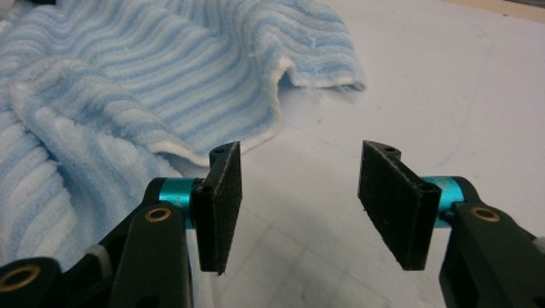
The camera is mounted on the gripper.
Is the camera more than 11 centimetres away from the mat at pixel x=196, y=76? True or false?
true
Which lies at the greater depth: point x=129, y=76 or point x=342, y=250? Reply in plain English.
Looking at point x=129, y=76 and point x=342, y=250, the one further back is point x=129, y=76.
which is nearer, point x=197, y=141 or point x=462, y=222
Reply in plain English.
From the camera's viewpoint, the closer of point x=197, y=141 and point x=462, y=222 is point x=462, y=222.
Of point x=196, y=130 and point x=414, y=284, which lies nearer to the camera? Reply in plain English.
Point x=196, y=130 and point x=414, y=284 differ in depth, and the closer of them is point x=414, y=284.
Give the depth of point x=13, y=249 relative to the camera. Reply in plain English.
Looking through the camera, point x=13, y=249 is about 11.4 centimetres away.
